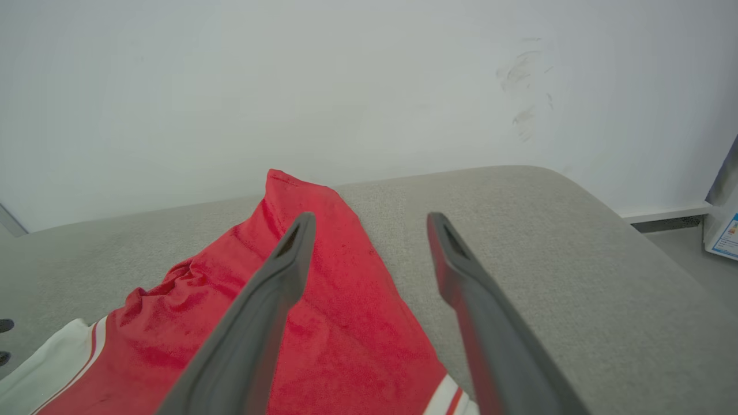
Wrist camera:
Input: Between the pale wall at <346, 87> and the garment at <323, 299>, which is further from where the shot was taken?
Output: The pale wall
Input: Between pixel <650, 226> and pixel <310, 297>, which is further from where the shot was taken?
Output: Pixel <650, 226>
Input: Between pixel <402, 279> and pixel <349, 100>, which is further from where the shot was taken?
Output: Pixel <349, 100>
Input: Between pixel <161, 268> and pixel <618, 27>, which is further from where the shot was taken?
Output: Pixel <618, 27>
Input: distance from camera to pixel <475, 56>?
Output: About 526 millimeters
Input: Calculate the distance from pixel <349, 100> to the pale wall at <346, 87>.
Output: About 26 millimeters
